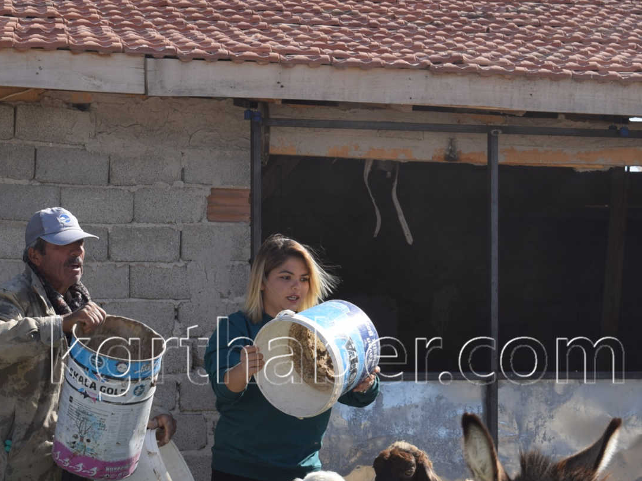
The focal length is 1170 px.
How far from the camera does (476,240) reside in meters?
13.9

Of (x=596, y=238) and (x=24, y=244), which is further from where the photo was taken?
(x=596, y=238)

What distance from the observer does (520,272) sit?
14.5 m

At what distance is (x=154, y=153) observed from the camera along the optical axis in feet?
24.4

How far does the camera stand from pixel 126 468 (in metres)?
4.72

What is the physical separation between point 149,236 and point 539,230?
26.1ft

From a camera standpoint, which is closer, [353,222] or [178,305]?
[178,305]

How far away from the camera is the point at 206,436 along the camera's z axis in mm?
7422

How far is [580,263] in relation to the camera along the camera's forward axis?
14550 mm

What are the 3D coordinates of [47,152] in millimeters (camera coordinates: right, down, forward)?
(-1710, -548, 7304)

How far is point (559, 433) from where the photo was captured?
781 centimetres

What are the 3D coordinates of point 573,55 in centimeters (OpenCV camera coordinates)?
(177, -130, 820)

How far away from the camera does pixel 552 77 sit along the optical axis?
745cm

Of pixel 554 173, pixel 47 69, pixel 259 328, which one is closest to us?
pixel 259 328

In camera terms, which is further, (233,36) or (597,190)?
(597,190)

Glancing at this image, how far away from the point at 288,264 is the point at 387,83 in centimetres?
250

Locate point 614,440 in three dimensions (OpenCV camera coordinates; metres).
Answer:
(0.71, 0.48, 2.82)

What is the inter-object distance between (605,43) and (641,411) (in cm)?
285

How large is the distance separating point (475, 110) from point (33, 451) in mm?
4190

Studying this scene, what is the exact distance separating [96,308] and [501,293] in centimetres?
1020

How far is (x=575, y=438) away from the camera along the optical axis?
25.7 feet

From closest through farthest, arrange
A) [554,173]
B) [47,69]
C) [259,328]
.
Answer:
[259,328] < [47,69] < [554,173]

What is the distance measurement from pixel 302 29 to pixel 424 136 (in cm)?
127
